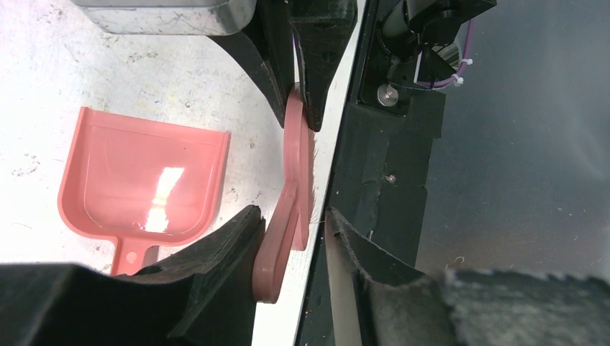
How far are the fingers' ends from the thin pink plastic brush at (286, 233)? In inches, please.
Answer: 0.5 inches
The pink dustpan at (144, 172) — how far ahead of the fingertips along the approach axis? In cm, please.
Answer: 12.5 centimetres
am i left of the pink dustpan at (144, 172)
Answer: no
